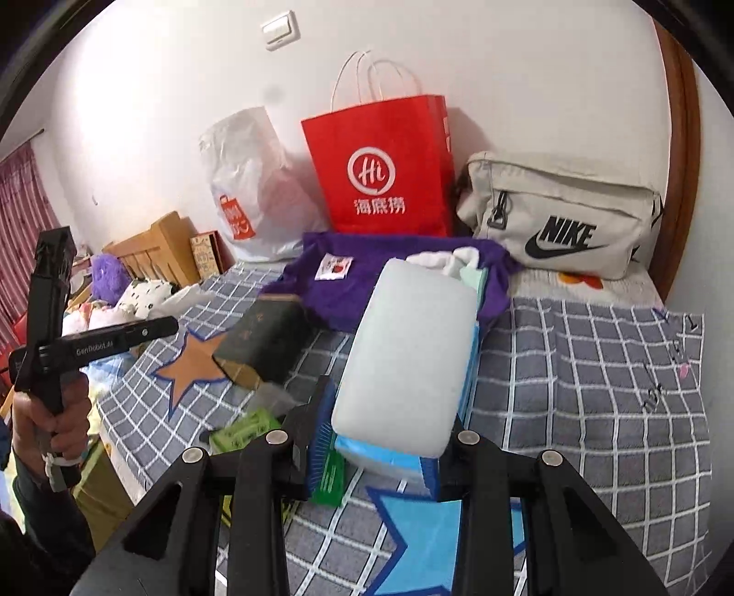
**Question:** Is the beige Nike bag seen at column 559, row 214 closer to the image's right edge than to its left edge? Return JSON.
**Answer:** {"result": "yes"}

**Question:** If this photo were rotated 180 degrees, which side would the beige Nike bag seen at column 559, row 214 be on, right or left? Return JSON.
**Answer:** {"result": "left"}

